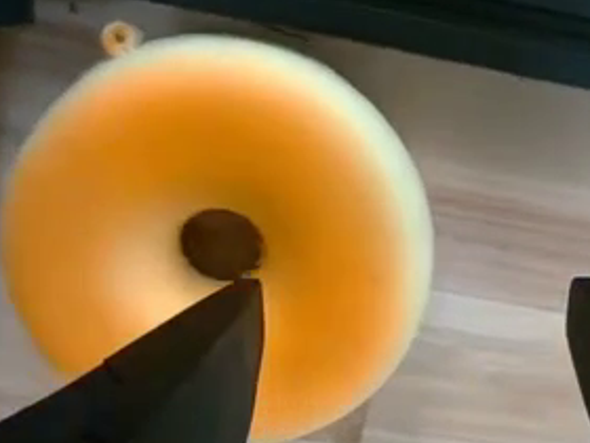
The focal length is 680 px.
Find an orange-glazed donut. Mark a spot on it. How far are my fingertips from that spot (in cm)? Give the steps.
Where the fingertips would meet: pixel (421, 303), depth ≈ 11.0 cm
Orange-glazed donut: pixel (213, 262), depth ≈ 12.6 cm
Ahead = object depth - fingertip depth = 12.6 - 11.0 = 1.6 cm
Right of the fingertips ≈ -3.7 cm
Down from the fingertips ≈ -0.5 cm
Distance = sqrt(ahead^2 + right^2 + down^2) = sqrt(1.6^2 + (-3.7)^2 + (-0.5)^2) = 4.1 cm
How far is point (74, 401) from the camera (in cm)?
6.5
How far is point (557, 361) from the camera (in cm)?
16.1
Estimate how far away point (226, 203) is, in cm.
12.2
